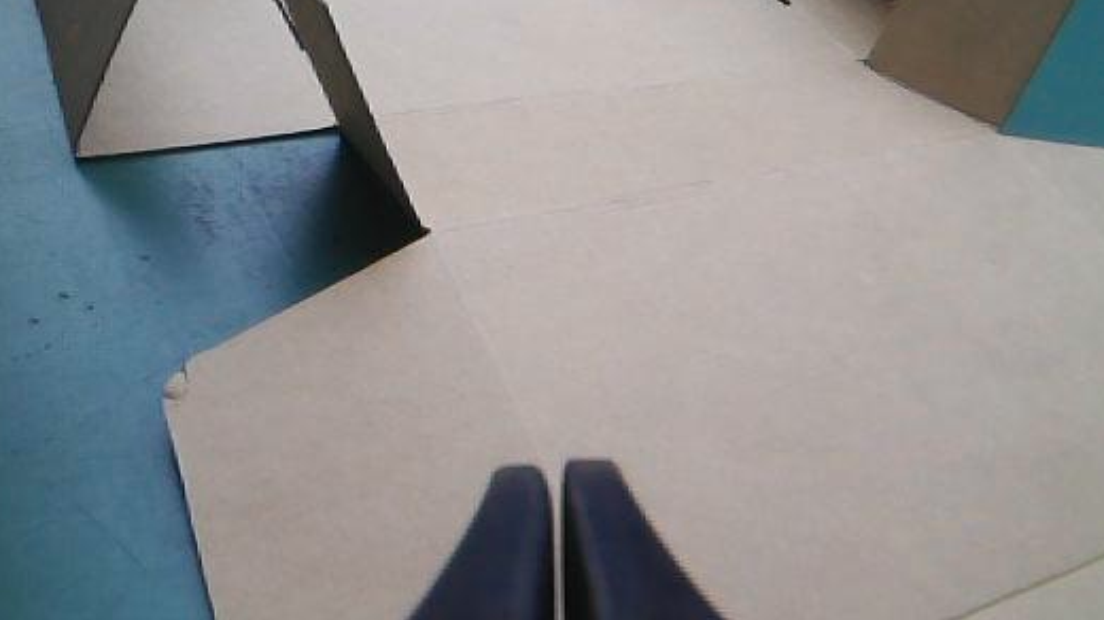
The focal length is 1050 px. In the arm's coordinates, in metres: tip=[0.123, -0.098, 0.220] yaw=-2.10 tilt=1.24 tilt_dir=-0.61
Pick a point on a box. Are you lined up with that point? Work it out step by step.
Box: pixel (725, 296)
Where the gripper would land, going straight down: below the image
Error right in the image: about 0.104 m
Error up in the image: about 0.229 m
Image right, in the arm's axes = (cos(yaw), sin(yaw)) = (cos(-2.10), sin(-2.10)) = (-0.505, -0.863)
Image up, in the arm's axes = (-sin(yaw), cos(yaw)) = (0.863, -0.505)
Move = error right * image right + error up * image up = 0.104 * (-0.505, -0.863) + 0.229 * (0.863, -0.505) = (0.145, -0.205) m
New position = tip + move = (0.123, -0.098) + (0.145, -0.205) = (0.268, -0.303) m
Length of the move = sqrt(0.145^2 + (-0.205)^2) = 0.251 m
Lined up (within 0.02 m)? 0.251 >= 0.02, so no
